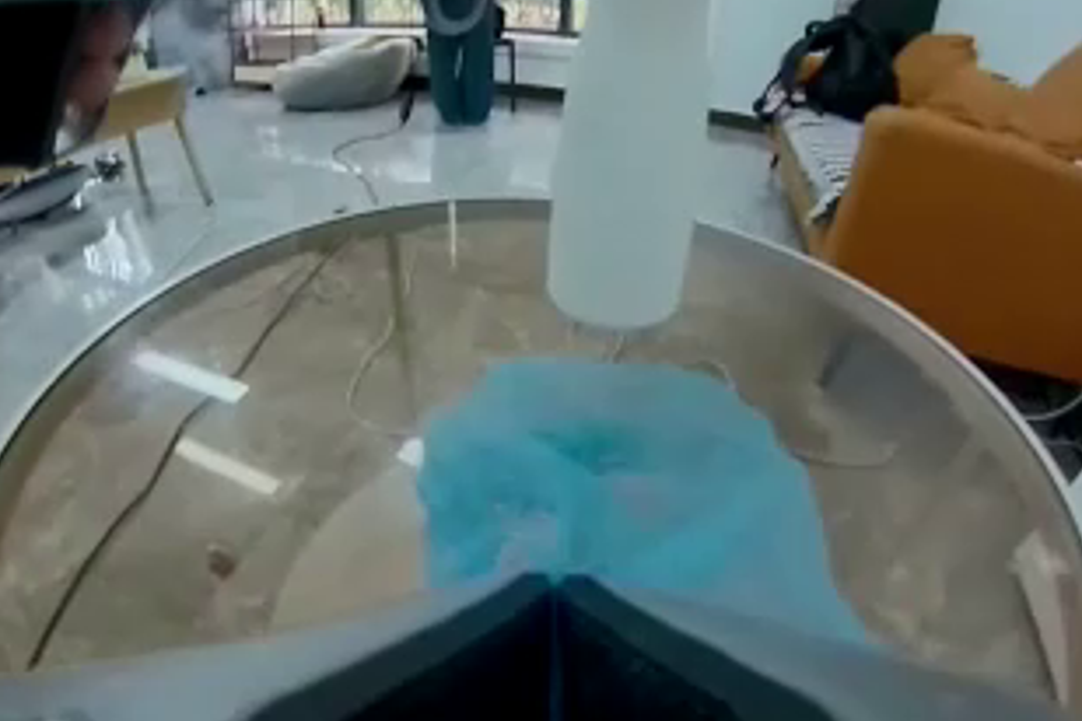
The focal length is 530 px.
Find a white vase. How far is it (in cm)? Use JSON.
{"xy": [639, 85], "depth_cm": 27.2}
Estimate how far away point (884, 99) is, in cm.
158.6
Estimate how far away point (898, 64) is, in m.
1.87
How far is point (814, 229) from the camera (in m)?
1.00
